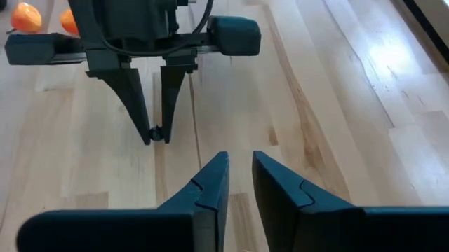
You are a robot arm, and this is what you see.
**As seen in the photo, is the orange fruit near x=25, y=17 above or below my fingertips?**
Above.

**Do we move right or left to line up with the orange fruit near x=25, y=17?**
Left.

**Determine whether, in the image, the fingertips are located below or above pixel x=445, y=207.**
Above.

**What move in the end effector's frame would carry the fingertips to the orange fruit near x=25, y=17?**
Left 24.9cm, up 8.0cm, forward 20.6cm.

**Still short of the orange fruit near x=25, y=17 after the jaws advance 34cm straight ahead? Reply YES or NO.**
NO.

